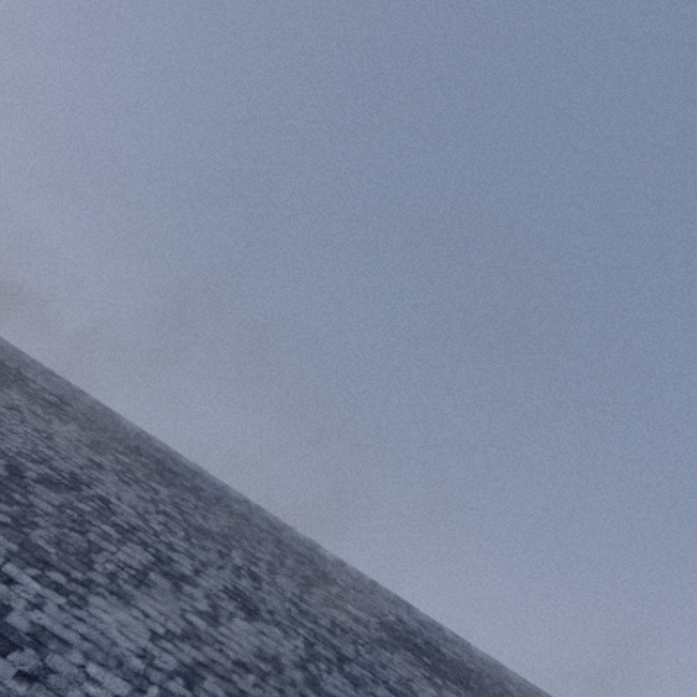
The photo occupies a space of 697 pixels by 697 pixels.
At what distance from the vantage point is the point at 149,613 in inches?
218

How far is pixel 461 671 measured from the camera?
885 centimetres

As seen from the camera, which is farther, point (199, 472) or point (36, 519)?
point (199, 472)

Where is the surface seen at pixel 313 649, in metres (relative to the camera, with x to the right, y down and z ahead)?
(-0.45, 3.61, 6.82)

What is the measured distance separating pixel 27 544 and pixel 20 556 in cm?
23

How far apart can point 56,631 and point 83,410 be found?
4874 millimetres

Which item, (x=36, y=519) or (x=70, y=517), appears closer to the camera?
(x=36, y=519)

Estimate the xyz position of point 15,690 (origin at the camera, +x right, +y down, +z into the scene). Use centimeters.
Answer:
(-239, 245, 389)

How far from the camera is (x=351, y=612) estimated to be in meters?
8.38

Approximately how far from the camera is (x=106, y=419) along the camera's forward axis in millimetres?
9026

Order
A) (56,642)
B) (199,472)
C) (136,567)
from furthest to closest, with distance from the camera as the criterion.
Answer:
(199,472) > (136,567) > (56,642)

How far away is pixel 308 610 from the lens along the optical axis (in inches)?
300

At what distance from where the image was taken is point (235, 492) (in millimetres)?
9393

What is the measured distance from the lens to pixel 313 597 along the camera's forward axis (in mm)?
8057

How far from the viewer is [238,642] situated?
6019mm

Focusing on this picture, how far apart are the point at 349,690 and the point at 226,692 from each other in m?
1.85

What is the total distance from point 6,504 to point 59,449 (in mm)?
1826

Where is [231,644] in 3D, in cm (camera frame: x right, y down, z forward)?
(-126, 312, 592)

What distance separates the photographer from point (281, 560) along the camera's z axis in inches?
336

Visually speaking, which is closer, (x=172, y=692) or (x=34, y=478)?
(x=172, y=692)

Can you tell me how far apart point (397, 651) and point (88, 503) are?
474 cm

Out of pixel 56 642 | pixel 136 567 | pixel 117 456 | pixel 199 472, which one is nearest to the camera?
pixel 56 642

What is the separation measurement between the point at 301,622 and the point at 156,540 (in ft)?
6.91
